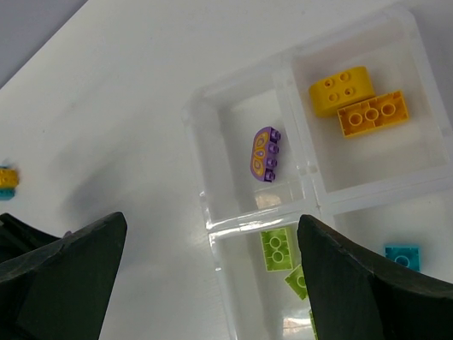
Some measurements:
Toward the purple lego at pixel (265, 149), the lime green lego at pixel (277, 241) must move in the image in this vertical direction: up.
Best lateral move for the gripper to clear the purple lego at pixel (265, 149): left.
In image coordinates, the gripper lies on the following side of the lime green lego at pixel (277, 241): left.
